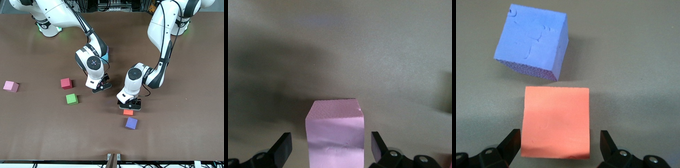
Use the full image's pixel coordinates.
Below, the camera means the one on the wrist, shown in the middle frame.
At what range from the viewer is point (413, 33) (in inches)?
6.82

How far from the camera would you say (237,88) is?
0.601ft

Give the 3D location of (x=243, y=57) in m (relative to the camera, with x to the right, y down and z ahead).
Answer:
(-0.127, -0.035, 0.175)

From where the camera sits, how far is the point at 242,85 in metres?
0.18

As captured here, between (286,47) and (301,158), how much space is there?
0.544 feet

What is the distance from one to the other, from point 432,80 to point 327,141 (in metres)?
0.16

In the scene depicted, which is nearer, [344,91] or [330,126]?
[330,126]

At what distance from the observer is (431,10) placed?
0.553ft

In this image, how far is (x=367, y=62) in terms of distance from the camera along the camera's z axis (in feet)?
0.59

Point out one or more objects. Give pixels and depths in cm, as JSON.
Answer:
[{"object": "pale pink block", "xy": [335, 119], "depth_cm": 13.0}]

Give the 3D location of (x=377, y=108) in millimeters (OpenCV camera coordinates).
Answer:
(52, 34, 193)

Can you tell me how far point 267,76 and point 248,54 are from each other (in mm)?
36

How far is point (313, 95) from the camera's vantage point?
186mm

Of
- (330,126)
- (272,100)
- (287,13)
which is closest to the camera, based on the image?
(330,126)

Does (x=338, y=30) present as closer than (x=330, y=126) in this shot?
No

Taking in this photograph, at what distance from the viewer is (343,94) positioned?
0.19 m

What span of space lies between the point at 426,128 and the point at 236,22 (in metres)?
0.29

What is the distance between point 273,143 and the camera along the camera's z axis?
0.659ft
